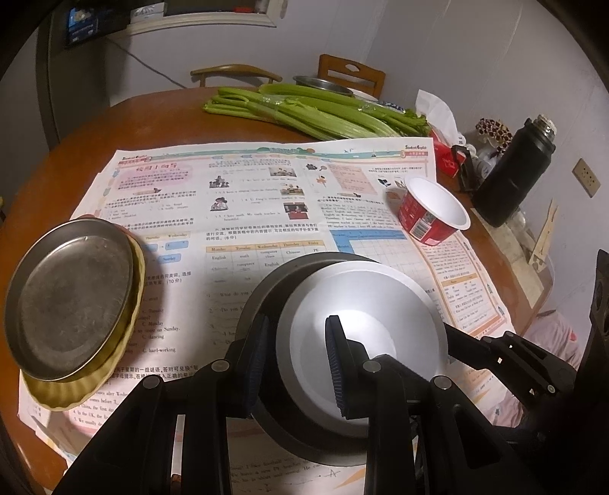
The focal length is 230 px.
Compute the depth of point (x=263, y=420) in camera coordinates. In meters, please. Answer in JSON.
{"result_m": 0.098}
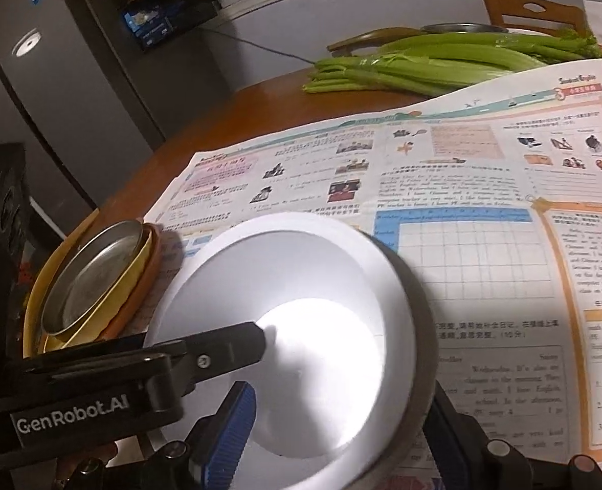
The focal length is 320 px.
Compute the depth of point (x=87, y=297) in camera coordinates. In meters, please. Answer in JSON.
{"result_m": 0.256}
